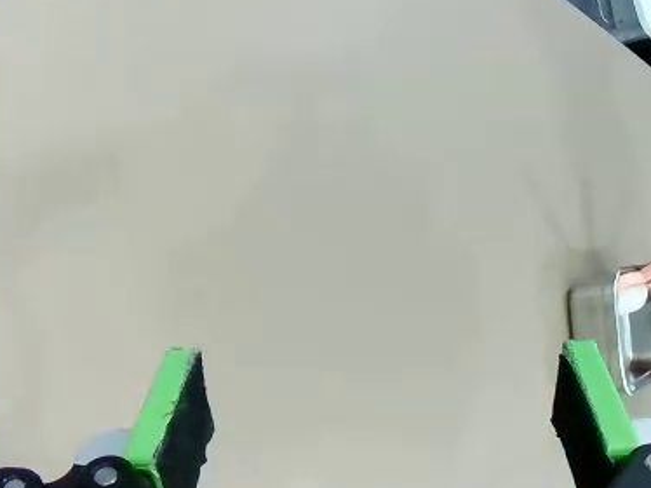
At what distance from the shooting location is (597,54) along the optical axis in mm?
775

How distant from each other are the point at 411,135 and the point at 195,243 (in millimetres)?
200

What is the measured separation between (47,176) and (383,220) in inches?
8.73

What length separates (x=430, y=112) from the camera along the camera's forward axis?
46.4 centimetres

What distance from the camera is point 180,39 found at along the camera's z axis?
31.3 cm

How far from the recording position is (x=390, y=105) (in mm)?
433

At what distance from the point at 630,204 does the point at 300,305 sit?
0.607 m

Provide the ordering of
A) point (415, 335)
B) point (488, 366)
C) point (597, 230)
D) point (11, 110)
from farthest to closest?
point (597, 230), point (488, 366), point (415, 335), point (11, 110)

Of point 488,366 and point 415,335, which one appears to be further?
point 488,366

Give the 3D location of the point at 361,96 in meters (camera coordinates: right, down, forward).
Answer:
(0.023, -0.097, 0.409)

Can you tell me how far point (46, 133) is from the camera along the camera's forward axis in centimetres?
25.7

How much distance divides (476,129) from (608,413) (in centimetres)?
43.0

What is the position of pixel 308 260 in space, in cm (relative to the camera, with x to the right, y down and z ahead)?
(-1.0, 1.0, 36.0)

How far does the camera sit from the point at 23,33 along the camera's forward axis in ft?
0.823

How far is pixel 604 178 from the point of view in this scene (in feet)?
2.356

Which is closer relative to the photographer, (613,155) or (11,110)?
(11,110)

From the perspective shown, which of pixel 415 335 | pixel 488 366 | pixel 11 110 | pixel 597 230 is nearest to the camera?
pixel 11 110

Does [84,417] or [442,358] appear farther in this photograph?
[442,358]

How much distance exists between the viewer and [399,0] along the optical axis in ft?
1.499

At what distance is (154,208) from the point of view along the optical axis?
293mm

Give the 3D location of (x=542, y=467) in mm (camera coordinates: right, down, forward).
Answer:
(189, 204, 520)

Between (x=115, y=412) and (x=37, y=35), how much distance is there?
171mm

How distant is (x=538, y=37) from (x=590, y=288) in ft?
0.913
